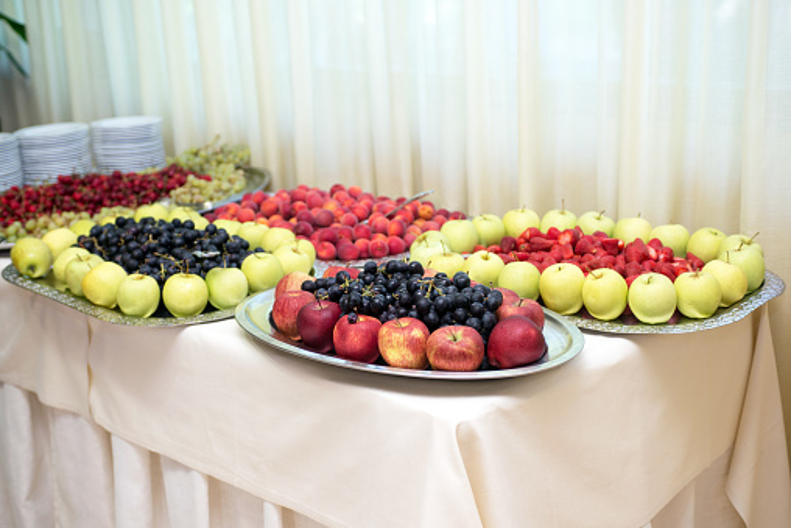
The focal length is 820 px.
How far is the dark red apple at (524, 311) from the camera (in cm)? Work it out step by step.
Endpoints: (497, 310), (544, 320)
True size ≈ 7.1 cm
Size in pixels = √((544 - 497)² + (320 - 310)²) = 48 px
Depth = focal length · true size / size in pixels = 820 · 7.1 / 48 = 121.3 cm
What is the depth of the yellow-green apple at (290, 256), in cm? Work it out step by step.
Endpoints: (278, 260), (313, 260)
True size ≈ 6.7 cm
Size in pixels = 313 - 278 = 35 px
Depth = focal length · true size / size in pixels = 820 · 6.7 / 35 = 157.0 cm
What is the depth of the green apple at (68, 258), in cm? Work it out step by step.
Endpoints: (85, 248), (55, 279)
True size ≈ 8.3 cm
Size in pixels = √((85 - 55)² + (279 - 248)²) = 43 px
Depth = focal length · true size / size in pixels = 820 · 8.3 / 43 = 158.3 cm
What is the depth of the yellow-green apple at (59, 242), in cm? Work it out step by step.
Endpoints: (51, 255), (77, 235)
True size ≈ 6.8 cm
Size in pixels = √((77 - 51)² + (255 - 235)²) = 33 px
Depth = focal length · true size / size in pixels = 820 · 6.8 / 33 = 169.0 cm
